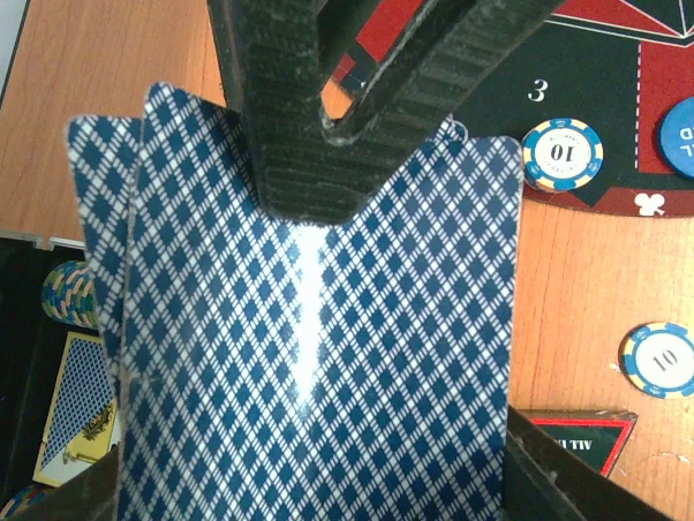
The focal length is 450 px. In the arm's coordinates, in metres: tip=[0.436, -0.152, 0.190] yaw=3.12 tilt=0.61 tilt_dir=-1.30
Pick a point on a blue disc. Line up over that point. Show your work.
Blue disc: at (680, 135)
Where the gripper would land: (335, 410)
Offset right in the picture ≈ 0.160 m
Offset up in the picture ≈ 0.116 m
Picture right, in the arm's axes = (cos(yaw), sin(yaw)) = (cos(3.12), sin(3.12)) = (-1.000, 0.022)
Picture up, in the arm's axes = (-sin(yaw), cos(yaw)) = (-0.022, -1.000)
Move = offset right × picture right + offset up × picture up = 0.160 × (-1.000, 0.022) + 0.116 × (-0.022, -1.000) = (-0.163, -0.112) m
Target = tip + move = (0.436, -0.152) + (-0.163, -0.112) = (0.273, -0.264) m
Length of the move = √((-0.163)² + (-0.112)²) = 0.198 m
Lined up to begin with (within 0.02 m)? 0.198 ≥ 0.02, so no
